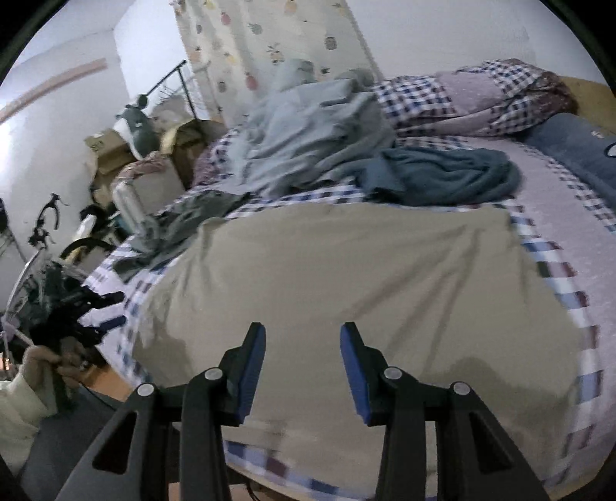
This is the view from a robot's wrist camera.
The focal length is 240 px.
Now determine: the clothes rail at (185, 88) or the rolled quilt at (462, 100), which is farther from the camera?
the clothes rail
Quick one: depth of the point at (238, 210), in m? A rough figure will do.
0.57 meters
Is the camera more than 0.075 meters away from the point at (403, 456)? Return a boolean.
false
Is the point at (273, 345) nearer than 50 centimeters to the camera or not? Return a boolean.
true
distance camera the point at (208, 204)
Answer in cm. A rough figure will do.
56 centimeters
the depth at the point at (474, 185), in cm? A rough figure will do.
32 centimeters
